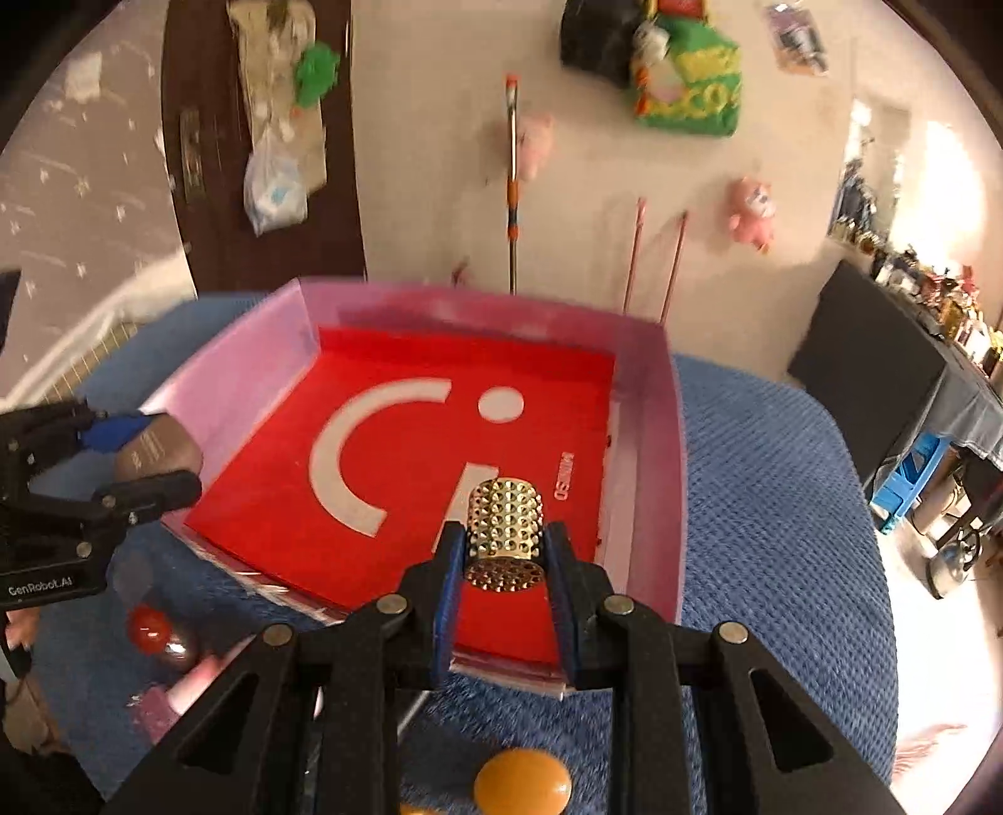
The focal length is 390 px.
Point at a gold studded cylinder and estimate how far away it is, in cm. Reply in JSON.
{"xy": [505, 533], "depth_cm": 11.3}
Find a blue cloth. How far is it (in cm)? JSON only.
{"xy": [784, 533], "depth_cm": 20.3}
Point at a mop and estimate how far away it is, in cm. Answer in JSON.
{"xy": [513, 182], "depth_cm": 99.4}
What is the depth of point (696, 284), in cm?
115.7
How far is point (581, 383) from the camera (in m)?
0.288
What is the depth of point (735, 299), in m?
1.142
